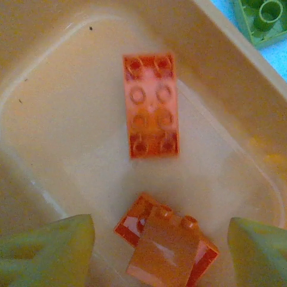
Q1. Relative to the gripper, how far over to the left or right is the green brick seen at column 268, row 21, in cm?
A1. right 6.8 cm

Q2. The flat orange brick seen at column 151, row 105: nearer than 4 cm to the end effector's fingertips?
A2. no

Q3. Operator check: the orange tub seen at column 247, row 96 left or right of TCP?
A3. right

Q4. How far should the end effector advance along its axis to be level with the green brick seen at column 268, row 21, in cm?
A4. about 10.1 cm

